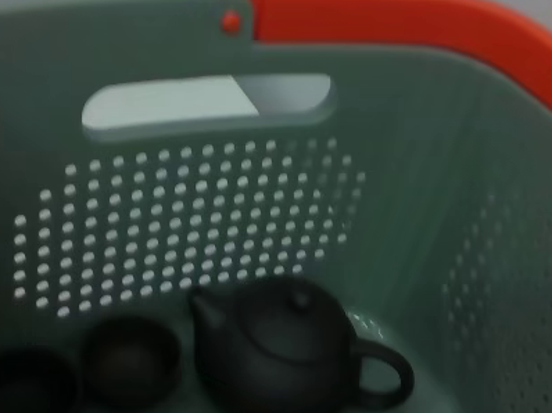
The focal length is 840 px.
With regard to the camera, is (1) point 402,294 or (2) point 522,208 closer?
(2) point 522,208

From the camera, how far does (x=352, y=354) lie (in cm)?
39.0

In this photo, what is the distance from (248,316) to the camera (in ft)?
1.26

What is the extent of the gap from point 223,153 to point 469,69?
0.372ft

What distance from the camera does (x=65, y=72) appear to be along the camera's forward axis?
30.3cm

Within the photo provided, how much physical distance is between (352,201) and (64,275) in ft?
0.46

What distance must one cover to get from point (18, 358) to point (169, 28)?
0.16 m

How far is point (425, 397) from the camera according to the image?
0.43 meters

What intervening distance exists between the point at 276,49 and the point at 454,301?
15.9cm

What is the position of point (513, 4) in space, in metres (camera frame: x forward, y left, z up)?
(0.402, -0.114, 0.097)

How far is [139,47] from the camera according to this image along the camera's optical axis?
0.31 meters

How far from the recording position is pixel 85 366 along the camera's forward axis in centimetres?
38.3

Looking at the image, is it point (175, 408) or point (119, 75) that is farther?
point (175, 408)

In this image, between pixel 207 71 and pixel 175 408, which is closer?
pixel 207 71

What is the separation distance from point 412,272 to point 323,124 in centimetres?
10.4

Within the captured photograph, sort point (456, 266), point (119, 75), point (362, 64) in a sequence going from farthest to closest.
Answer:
point (456, 266) > point (362, 64) > point (119, 75)

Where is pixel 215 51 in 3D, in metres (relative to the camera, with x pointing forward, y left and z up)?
(0.331, 0.024, 0.061)

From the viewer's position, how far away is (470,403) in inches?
16.48

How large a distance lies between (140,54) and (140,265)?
115 mm

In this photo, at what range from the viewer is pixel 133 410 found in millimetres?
386

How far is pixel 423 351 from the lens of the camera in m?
0.44

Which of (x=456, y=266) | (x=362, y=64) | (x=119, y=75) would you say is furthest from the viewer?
(x=456, y=266)

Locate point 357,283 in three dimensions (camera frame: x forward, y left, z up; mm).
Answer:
(448, -43, -41)
